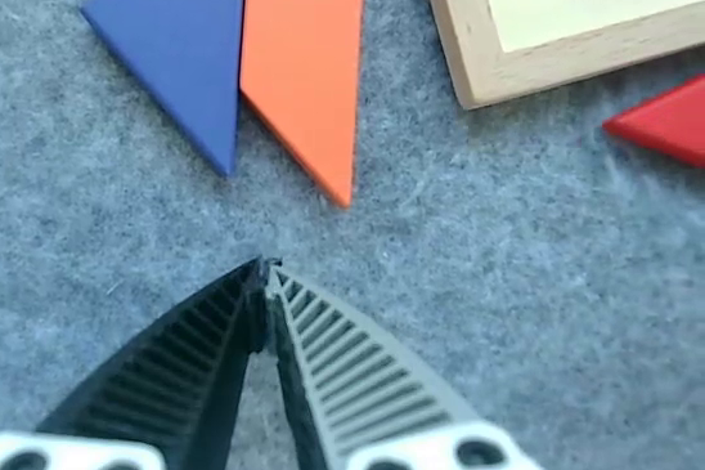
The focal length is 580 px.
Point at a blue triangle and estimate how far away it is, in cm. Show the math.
Location: (169, 16)
Edges: (86, 18), (241, 27)
Span in the image = √((241 − 86)² + (27 − 18)²) = 155 px
Actual span ≈ 3.1 cm
Depth = focal length × actual span / span in the image = 580 × 3.1 / 155 = 11.6 cm
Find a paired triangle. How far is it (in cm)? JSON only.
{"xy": [667, 124], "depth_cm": 12.7}
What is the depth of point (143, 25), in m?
0.12
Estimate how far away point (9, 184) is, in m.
0.12
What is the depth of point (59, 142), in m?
0.13
